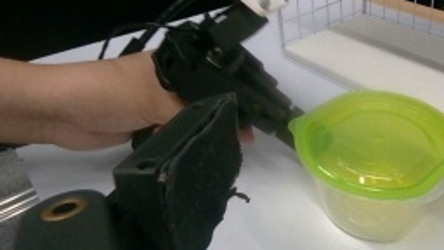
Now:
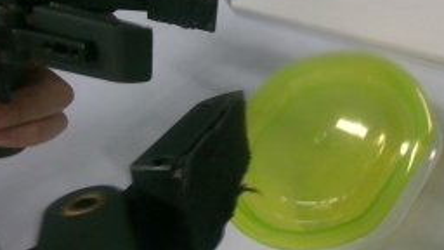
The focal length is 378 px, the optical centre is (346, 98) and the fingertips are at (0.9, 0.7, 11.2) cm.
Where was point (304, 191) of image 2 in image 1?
[358, 166]
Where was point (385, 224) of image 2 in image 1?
[427, 194]
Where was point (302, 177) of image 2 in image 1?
[359, 157]
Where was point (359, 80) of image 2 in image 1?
[409, 113]
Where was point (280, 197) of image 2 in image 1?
[338, 162]
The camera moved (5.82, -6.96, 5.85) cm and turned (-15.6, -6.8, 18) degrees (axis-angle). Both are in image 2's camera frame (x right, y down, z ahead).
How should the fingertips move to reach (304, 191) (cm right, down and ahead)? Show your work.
Same point in image 1: (358, 166)
Lens distortion: small
Without the rotation = (358, 166) rotated by (15.6, 6.8, -18) degrees = (407, 50)
Parallax in y = 50 - 191 = -141 px
Pixels from centre = 50 - 98 = -48 px
Depth = (focal length × move down - pixels from centre × move ahead) / parallax = (378 × (-6.96) - (-48) × 5.85) / (-141) = (-2630.88 - (-280.8)) / (-141) = -2350.08 / (-141) = 16.7 cm
Right of the camera = (x - centre x) × depth / focal length = (304 - 346) × 16.7 / 378 = -1.9 cm
Down from the camera = (y - centre y) × depth / focal length = (191 - 98) × 16.7 / 378 = 4.1 cm
From the fingertips = (right, down, depth) - fingertips = (-1.9, 4.1, 16.7) - (0.9, 0.7, 11.2) = (-2.8, 3.4, 5.5) cm
Would closing now pinch that exact spot? no
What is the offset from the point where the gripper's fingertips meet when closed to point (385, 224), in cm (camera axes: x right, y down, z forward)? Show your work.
Same point in image 1: (427, 194)
Lens distortion: small
Without the rotation = (427, 194) rotated by (15.6, 6.8, -18) degrees = (483, 55)
Parallax in y = 55 - 224 = -169 px
Pixels from centre = 55 - 98 = -43 px
Depth = (focal length × move down - pixels from centre × move ahead) / parallax = (378 × (-6.96) - (-43) × 5.85) / (-169) = (-2630.88 - (-251.55)) / (-169) = -2379.33 / (-169) = 14.1 cm
Right of the camera = (x - centre x) × depth / focal length = (385 - 346) × 14.1 / 378 = 1.5 cm
Down from the camera = (y - centre y) × depth / focal length = (224 - 98) × 14.1 / 378 = 4.7 cm
From the fingertips = (right, down, depth) - fingertips = (1.5, 4.7, 14.1) - (0.9, 0.7, 11.2) = (0.6, 4.0, 2.9) cm
Would closing now pinch that exact spot? no
